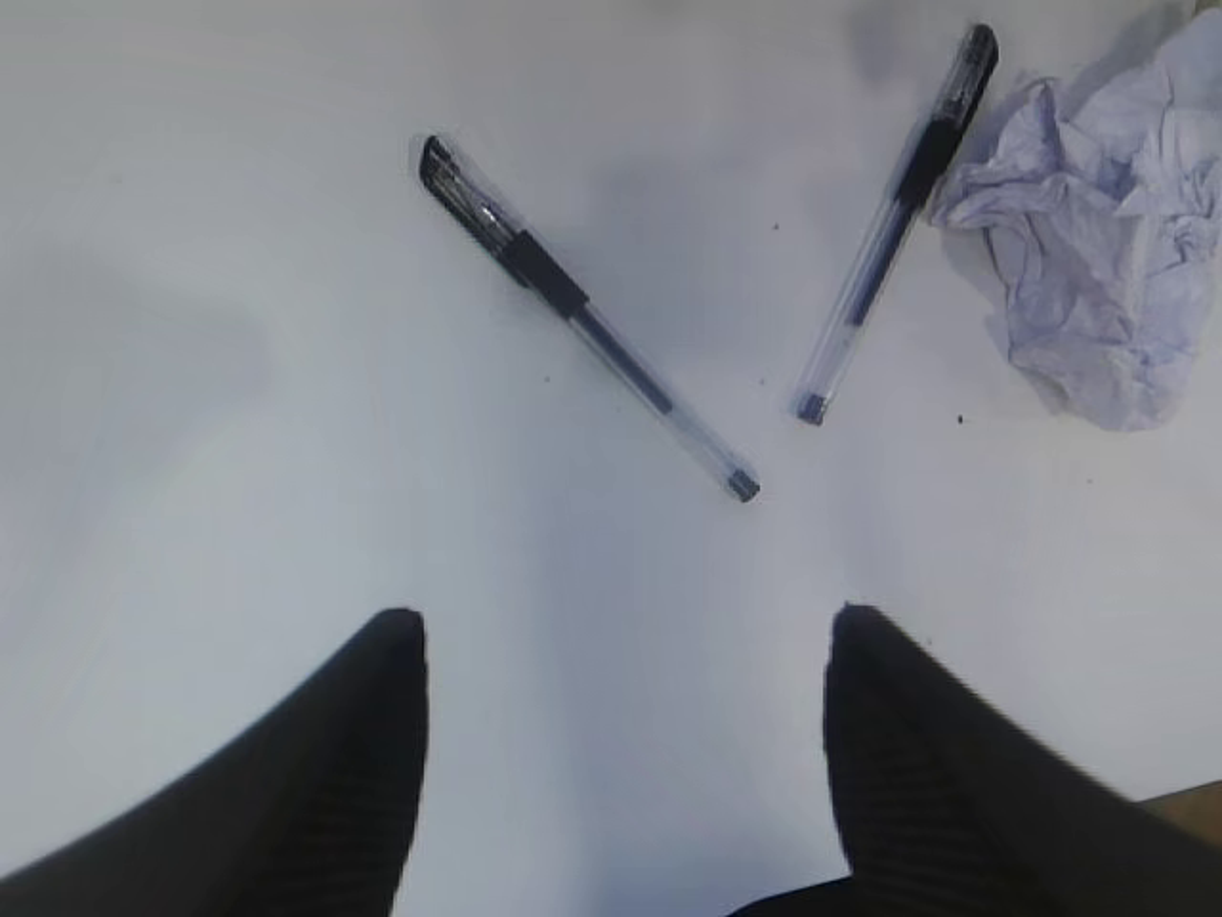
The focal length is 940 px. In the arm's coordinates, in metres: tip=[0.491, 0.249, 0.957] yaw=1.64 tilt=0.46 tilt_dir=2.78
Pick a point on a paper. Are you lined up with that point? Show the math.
Paper: pixel (1093, 201)
Going straight down, the gripper lands at: (504, 554)
Offset right in the image ≈ 0.169 m
Offset up in the image ≈ 0.108 m
Image right, in the arm's axes = (cos(yaw), sin(yaw)) = (cos(1.64), sin(1.64)) = (-0.069, 0.998)
Image up, in the arm's axes = (-sin(yaw), cos(yaw)) = (-0.998, -0.069)
Move = offset right × image right + offset up × image up = 0.169 × (-0.069, 0.998) + 0.108 × (-0.998, -0.069) = (-0.119, 0.161) m
New position = tip + move = (0.491, 0.249) + (-0.119, 0.161) = (0.372, 0.410) m
Distance to move = √((-0.119)² + 0.161²) = 0.200 m
Lined up (within 0.02 m)? 0.200 ≥ 0.02, so no
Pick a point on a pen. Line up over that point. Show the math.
Pen: pixel (447, 172)
Going straight down, the gripper lands at: (504, 554)
Offset right in the image ≈ -0.020 m
Offset up in the image ≈ 0.118 m
Image right, in the arm's axes = (cos(yaw), sin(yaw)) = (cos(1.64), sin(1.64)) = (-0.069, 0.998)
Image up, in the arm's axes = (-sin(yaw), cos(yaw)) = (-0.998, -0.069)
Move = offset right × image right + offset up × image up = -0.020 × (-0.069, 0.998) + 0.118 × (-0.998, -0.069) = (-0.116, -0.028) m
New position = tip + move = (0.491, 0.249) + (-0.116, -0.028) = (0.375, 0.221) m
Distance to move = √((-0.116)² + (-0.028)²) = 0.119 m
Already lined up (within 0.02 m)? 0.119 ≥ 0.02, so no
